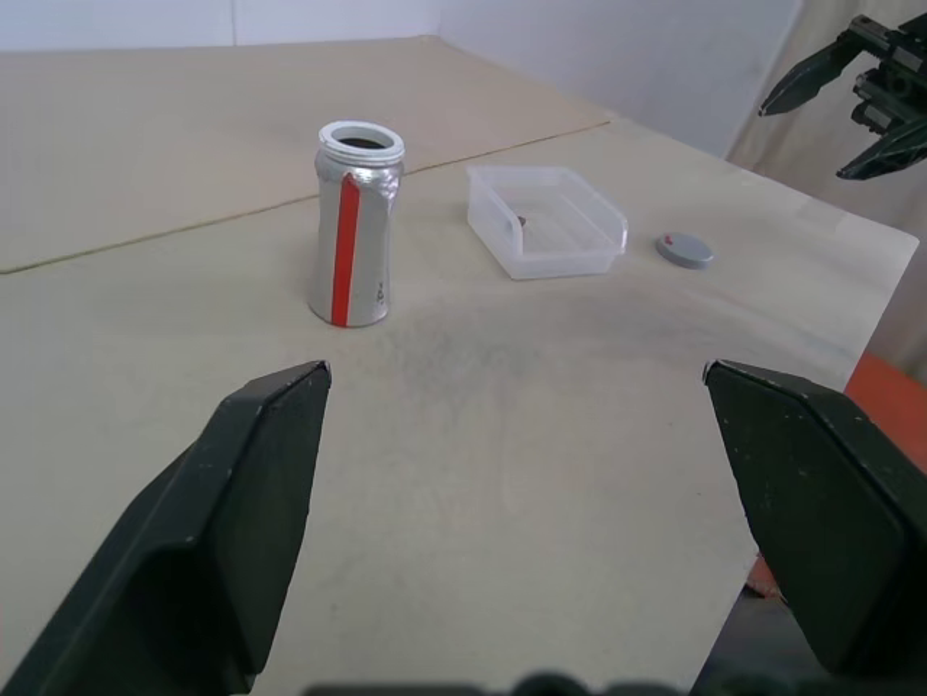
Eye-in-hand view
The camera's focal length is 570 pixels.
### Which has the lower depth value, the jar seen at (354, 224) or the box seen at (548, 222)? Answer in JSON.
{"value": "jar"}

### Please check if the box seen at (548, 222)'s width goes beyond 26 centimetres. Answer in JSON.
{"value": false}

